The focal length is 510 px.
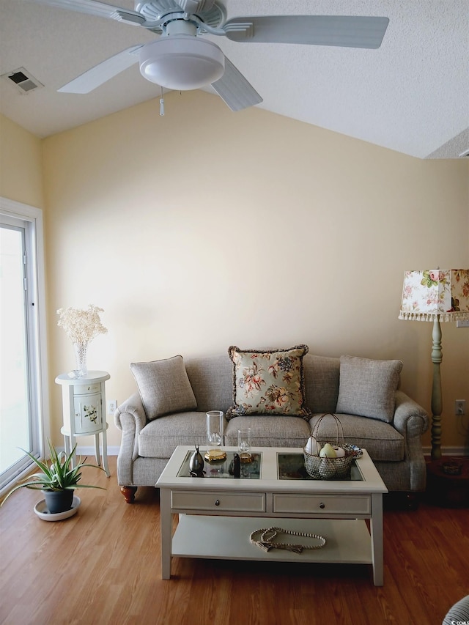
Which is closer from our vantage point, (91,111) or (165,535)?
(165,535)

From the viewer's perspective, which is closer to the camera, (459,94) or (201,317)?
(459,94)

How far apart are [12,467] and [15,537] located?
3.01 ft

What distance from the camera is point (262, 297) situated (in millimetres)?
4086

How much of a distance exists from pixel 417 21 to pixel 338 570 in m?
2.61

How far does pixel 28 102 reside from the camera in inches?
135

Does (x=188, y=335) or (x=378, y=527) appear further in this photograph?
(x=188, y=335)

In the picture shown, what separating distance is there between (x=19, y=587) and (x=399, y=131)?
349 centimetres

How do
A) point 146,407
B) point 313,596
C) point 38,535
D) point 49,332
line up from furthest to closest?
point 49,332, point 146,407, point 38,535, point 313,596

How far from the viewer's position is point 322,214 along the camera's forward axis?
158 inches

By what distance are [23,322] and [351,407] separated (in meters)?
2.54

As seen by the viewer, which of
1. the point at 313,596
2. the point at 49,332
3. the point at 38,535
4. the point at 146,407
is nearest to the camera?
the point at 313,596

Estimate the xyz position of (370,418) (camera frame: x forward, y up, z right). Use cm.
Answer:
(344, -71, 91)

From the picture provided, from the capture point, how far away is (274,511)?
2486 millimetres

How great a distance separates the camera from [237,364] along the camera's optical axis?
3.72 m

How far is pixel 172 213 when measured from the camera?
409 cm

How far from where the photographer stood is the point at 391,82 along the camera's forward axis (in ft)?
9.37

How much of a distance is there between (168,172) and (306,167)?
3.59 ft

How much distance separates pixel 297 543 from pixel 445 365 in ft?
6.90

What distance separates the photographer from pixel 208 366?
390cm

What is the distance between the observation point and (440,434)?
367 centimetres

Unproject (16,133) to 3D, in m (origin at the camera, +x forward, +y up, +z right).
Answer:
(3.68, 1.28, -1.56)

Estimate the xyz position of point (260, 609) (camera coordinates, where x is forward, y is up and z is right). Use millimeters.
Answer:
(2275, -1318, 116)
